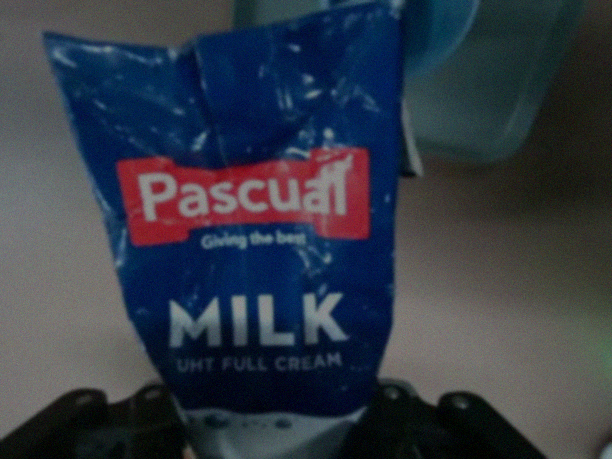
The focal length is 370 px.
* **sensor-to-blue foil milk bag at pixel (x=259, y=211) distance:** 8 cm.
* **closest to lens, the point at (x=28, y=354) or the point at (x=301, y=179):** The point at (x=301, y=179).
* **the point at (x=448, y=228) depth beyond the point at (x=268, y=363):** 28 cm.
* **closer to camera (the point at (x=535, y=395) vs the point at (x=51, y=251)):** The point at (x=51, y=251).
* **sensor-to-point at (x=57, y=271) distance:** 38 cm.
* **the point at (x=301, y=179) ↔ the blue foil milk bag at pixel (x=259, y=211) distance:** 1 cm.
